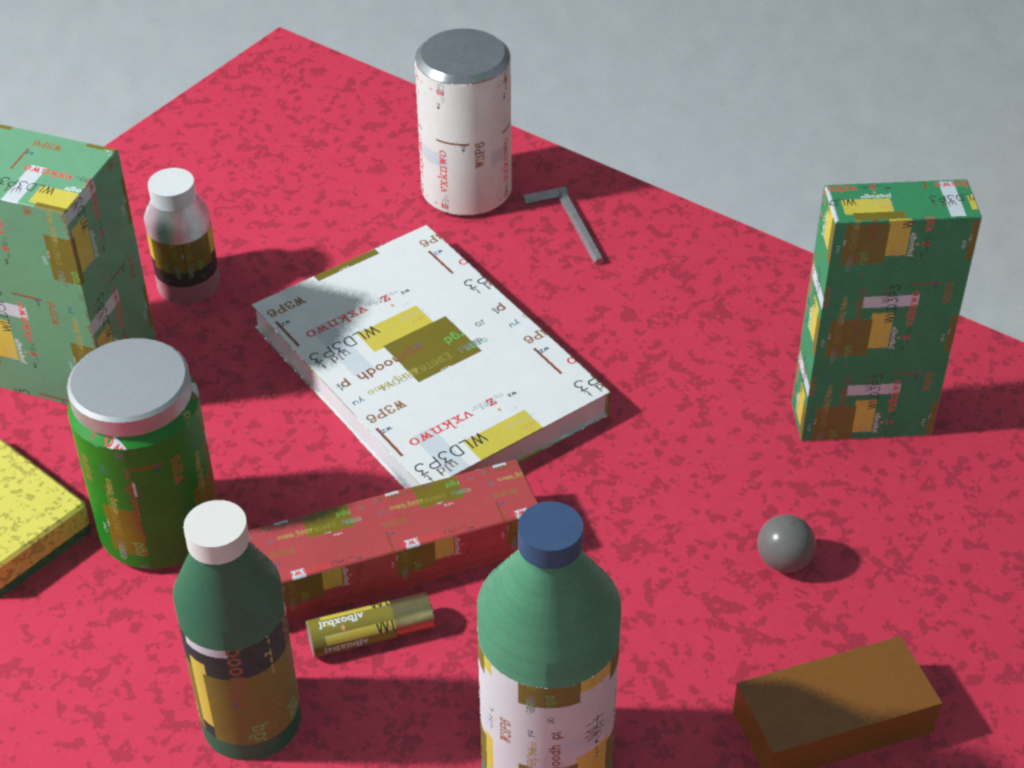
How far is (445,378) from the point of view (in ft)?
3.673

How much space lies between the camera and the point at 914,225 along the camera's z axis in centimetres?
98.7

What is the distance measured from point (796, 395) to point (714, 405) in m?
0.053

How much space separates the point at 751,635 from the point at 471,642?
160 millimetres

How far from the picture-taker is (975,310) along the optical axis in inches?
92.84

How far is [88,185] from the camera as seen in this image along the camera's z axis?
1029 mm

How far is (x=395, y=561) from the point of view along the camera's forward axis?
100.4 centimetres

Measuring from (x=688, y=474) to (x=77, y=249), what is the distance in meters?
0.394

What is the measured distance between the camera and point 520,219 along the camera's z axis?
4.158 feet

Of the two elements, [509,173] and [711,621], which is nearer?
[711,621]

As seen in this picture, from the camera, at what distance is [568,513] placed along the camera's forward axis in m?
0.809

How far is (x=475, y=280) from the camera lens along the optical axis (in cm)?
118.8

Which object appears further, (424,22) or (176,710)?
(424,22)

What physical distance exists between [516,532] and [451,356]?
157mm

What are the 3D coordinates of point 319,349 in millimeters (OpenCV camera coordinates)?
(-125, -22, 1140)

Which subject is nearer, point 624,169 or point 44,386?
point 44,386

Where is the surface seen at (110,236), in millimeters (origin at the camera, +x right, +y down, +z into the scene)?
(-245, -90, 1069)
